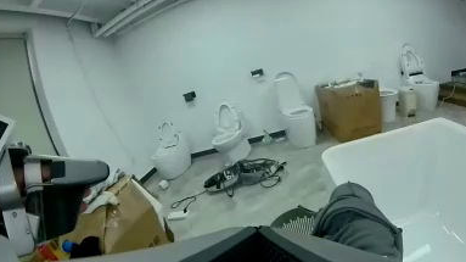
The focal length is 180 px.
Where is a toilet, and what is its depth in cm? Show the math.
Location: (231, 144)
Edge pixels: (215, 137), (244, 127)
Span in pixels = √((244 − 215)² + (137 − 127)²) = 31 px
Real span ≈ 41.2 cm
Distance = focal length × real span / span in pixels = 180 × 41.2 / 31 = 239.2 cm
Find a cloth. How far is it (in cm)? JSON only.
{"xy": [351, 219], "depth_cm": 42.2}
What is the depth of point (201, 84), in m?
2.703
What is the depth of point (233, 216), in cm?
142.7
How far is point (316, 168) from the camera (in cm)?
175.1
